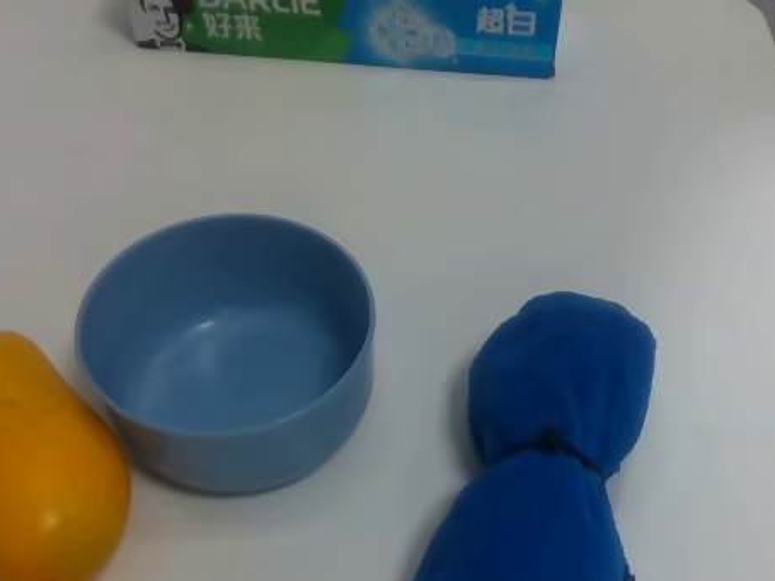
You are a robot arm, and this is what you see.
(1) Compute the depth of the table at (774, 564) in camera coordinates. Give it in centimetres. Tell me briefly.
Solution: Around 42.2 cm.
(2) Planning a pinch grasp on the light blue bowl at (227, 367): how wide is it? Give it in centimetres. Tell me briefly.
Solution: Roughly 10.9 cm.
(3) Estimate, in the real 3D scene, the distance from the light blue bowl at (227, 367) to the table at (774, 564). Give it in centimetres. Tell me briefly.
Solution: Around 24.7 cm.
